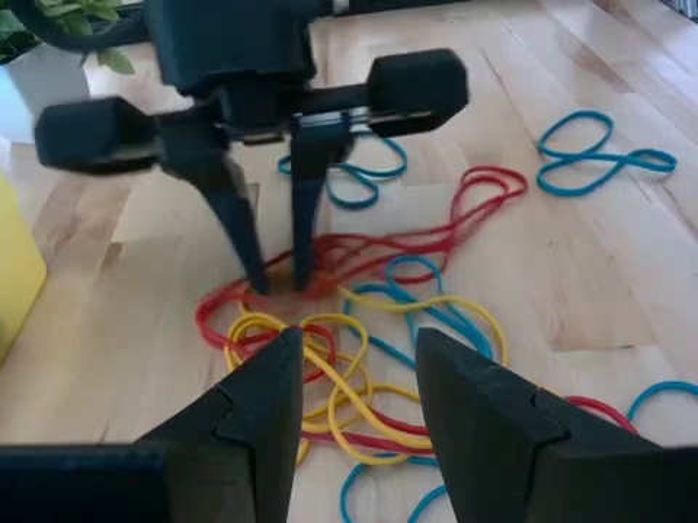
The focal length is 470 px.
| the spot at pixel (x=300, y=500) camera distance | 6.4 inches |
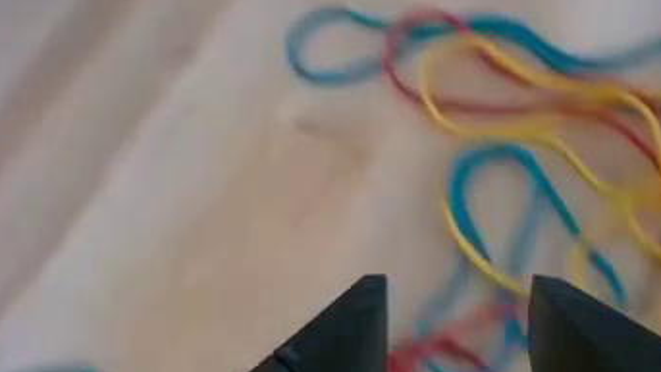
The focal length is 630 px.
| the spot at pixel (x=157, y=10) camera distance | 10.7 inches |
